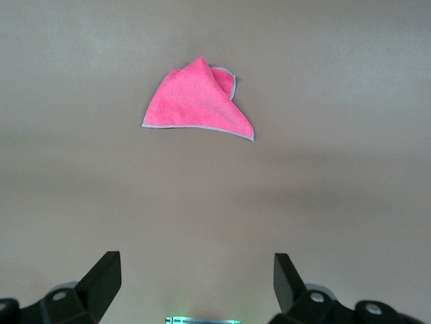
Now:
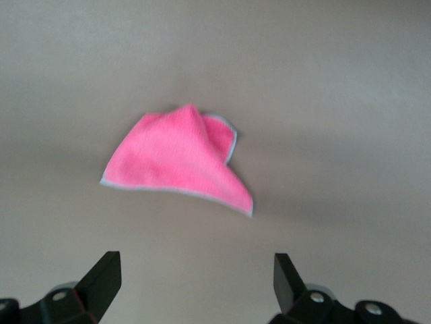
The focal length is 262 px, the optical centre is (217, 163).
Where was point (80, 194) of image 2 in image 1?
[128, 137]
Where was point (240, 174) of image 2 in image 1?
[241, 109]
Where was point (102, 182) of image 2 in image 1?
[143, 126]
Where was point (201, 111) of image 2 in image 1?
[208, 64]
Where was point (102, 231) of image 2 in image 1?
[145, 166]
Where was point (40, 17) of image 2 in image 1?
[95, 12]
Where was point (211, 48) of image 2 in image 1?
[211, 18]
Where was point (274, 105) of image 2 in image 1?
[260, 54]
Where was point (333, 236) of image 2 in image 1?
[318, 152]
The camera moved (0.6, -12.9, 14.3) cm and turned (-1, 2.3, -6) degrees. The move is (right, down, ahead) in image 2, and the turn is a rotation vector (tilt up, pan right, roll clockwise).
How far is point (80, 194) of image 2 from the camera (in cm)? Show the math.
Match in image 1: (128, 137)
Lens distortion: small
Without the rotation = (128, 137) rotated by (1, -2.3, 6) degrees = (119, 122)
Parallax in y = 122 - 194 = -72 px
Pixels from centre = 122 - 163 = -41 px
Depth = (focal length × move down - pixels from centre × move ahead) / parallax = (262 × (-12.9) - (-41) × 14.3) / (-72) = (-3379.8 - (-586.3)) / (-72) = -2793.5 / (-72) = 38.8 cm
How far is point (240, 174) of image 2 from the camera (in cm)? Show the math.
Match in image 1: (241, 109)
Lens distortion: small
Without the rotation = (241, 109) rotated by (1, -2.3, 6) degrees = (236, 107)
Parallax in y = 107 - 174 = -67 px
Pixels from centre = 107 - 163 = -56 px
Depth = (focal length × move down - pixels from centre × move ahead) / parallax = (262 × (-12.9) - (-56) × 14.3) / (-67) = (-3379.8 - (-800.8)) / (-67) = -2579 / (-67) = 38.5 cm
